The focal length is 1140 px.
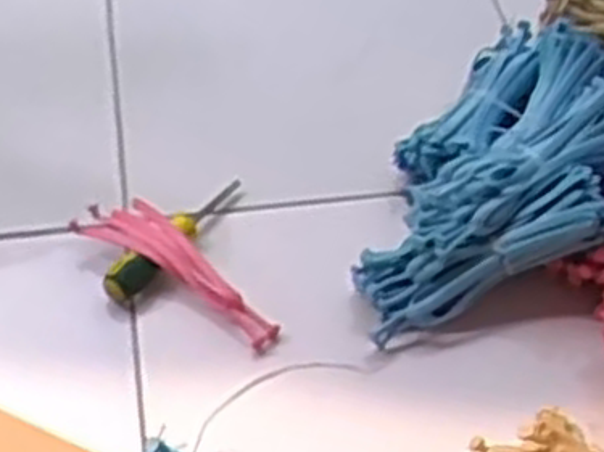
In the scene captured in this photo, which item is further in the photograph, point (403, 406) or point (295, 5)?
point (295, 5)

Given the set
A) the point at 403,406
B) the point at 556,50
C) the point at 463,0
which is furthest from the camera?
the point at 463,0

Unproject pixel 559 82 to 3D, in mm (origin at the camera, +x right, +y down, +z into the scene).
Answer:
(215, -120, 947)

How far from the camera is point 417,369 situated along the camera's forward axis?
0.89m

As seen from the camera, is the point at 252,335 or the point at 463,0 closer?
the point at 252,335

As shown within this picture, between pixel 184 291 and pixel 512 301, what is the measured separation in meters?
0.26

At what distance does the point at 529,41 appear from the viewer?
101.7 cm

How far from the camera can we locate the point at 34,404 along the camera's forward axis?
0.84 m

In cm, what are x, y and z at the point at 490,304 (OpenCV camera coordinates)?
(14.6, 6.1, 88.1)

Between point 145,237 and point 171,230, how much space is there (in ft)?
0.07

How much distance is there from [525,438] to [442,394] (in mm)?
123

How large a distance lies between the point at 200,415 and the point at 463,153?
0.974 feet

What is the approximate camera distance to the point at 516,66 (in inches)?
39.25

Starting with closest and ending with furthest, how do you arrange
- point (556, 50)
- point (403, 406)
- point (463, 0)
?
point (403, 406) → point (556, 50) → point (463, 0)

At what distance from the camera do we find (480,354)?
0.89 metres

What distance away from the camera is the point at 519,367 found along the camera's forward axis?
90.4 cm

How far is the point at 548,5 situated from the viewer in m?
1.09

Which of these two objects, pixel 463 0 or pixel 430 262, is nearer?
pixel 430 262

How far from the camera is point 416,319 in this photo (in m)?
0.87

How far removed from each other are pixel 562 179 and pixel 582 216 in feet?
0.12

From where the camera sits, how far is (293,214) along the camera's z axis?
959 mm

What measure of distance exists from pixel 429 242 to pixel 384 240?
7.2cm

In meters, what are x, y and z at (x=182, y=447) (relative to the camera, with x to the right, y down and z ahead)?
(-0.085, 0.159, 0.819)
